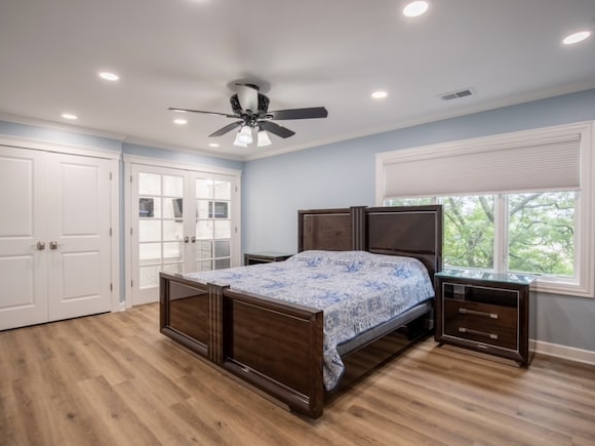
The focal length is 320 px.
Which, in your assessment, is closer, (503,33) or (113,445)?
(113,445)

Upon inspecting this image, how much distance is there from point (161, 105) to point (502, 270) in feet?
12.9

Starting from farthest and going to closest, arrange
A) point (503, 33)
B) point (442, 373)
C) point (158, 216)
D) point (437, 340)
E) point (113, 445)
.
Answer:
point (158, 216), point (437, 340), point (442, 373), point (503, 33), point (113, 445)

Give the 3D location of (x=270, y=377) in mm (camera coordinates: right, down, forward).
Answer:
(-194, 1086, 2265)

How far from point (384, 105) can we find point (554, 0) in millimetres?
1675

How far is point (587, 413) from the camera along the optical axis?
216 cm

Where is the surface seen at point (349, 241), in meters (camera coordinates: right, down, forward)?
(0.68, 0.24, 4.32)

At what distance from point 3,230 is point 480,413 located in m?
4.90

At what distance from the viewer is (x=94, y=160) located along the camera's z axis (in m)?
4.22

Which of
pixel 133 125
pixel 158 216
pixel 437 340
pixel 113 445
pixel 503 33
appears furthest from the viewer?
pixel 158 216

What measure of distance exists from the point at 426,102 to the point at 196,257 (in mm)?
4042

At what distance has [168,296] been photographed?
337 centimetres

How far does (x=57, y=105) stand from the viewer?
328 centimetres

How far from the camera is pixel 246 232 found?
613 cm

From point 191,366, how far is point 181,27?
2585 mm

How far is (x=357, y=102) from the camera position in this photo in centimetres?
331

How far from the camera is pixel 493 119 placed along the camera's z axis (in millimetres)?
3393

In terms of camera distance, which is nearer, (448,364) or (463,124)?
(448,364)

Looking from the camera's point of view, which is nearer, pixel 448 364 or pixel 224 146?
pixel 448 364

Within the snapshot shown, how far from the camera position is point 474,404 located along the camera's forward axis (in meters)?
2.24

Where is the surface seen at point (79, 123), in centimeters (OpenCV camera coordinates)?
(-269, -123, 391)

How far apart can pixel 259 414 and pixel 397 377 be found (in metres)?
1.18

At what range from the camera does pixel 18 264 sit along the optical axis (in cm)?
368
